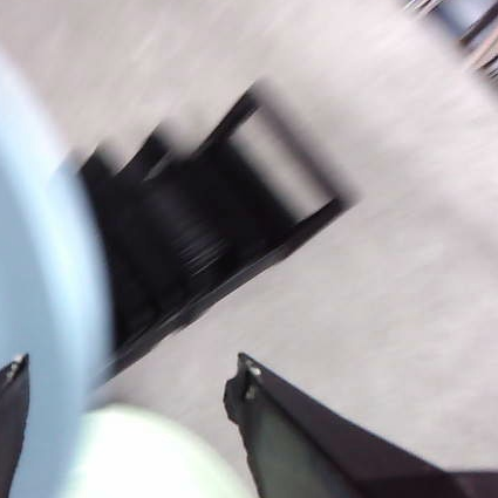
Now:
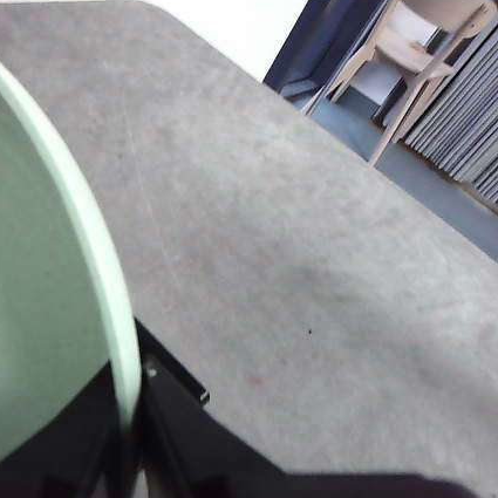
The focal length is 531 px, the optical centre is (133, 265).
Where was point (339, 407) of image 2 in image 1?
[428, 248]
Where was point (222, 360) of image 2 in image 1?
hidden
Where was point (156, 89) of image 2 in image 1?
out of view
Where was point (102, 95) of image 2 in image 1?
out of view
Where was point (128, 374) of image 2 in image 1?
moved
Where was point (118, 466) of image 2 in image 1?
on the gripper
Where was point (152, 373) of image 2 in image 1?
on the gripper
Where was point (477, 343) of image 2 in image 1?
out of view
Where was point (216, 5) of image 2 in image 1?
out of view
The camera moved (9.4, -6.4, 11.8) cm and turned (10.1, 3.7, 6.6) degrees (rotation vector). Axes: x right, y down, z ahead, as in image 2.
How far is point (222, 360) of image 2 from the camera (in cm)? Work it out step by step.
In image 1: hidden, so can't triangulate
Depth ≈ 40.6 cm
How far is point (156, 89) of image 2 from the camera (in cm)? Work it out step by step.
In image 1: out of view, so can't triangulate
Depth ≈ 67.1 cm
